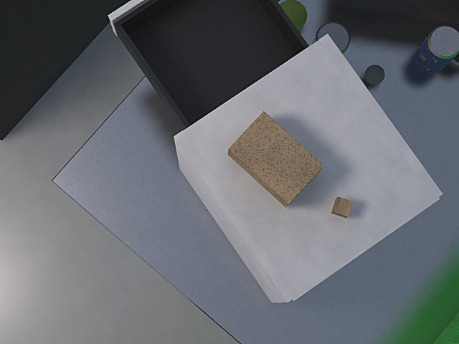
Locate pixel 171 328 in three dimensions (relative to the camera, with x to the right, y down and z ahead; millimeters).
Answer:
(-154, 413, 2492)

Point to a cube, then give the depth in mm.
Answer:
(342, 207), 1463 mm

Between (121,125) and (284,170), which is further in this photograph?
(121,125)

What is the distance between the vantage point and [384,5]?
73.28 inches

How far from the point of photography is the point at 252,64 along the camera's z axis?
1.631 meters

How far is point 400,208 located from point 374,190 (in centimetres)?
4.9

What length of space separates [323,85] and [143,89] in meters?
0.482

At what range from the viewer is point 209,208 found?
176.5 centimetres

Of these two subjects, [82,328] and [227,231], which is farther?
[82,328]

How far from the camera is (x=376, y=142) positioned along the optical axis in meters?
1.504

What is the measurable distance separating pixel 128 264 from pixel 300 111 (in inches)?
44.40

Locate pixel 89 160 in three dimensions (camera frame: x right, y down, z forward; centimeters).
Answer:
(-27.4, -2.3, 185.1)

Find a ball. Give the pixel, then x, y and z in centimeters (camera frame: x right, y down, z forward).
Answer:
(374, 74), at (28.4, -19.0, 184.9)

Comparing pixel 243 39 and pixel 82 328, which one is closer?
pixel 243 39

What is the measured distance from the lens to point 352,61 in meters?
1.892

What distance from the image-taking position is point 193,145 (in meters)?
1.496

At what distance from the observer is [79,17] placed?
7.747 feet

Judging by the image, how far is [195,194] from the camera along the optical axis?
184.7cm

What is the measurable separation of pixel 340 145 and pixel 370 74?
0.394 meters
